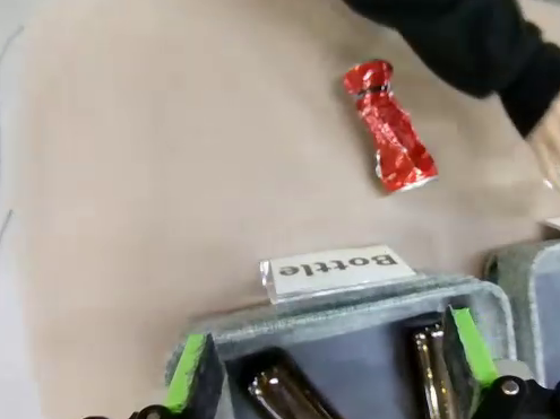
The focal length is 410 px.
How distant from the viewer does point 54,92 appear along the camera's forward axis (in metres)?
0.370

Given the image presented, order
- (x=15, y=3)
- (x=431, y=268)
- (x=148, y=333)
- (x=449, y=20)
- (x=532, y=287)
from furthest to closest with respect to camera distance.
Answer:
(x=15, y=3)
(x=431, y=268)
(x=148, y=333)
(x=532, y=287)
(x=449, y=20)

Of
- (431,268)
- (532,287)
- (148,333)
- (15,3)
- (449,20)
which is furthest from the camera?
(15,3)

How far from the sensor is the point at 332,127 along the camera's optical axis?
0.398 metres

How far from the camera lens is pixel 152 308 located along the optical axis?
0.356m

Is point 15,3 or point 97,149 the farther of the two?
point 15,3

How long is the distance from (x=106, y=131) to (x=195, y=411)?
1.077 ft

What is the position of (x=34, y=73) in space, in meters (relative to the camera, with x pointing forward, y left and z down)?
(0.370, 0.266, -0.146)

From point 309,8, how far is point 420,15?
0.586 ft

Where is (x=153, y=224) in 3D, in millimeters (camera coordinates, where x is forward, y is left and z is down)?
(366, 117, 13)

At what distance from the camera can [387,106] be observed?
14.39 inches

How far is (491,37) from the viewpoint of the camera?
0.856 ft

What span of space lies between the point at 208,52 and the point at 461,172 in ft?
0.959

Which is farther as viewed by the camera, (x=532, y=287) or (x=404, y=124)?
(x=404, y=124)

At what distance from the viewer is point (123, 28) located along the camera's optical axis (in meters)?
0.387

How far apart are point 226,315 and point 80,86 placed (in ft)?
0.890

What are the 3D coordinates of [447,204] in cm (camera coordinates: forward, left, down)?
(40.2, -17.3, -0.6)

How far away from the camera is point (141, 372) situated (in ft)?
1.138

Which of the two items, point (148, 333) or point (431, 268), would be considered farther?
point (431, 268)

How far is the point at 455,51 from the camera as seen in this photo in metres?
0.279

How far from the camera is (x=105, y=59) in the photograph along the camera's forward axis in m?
0.381

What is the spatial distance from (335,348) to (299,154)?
0.187 metres

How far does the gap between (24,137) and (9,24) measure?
1173mm
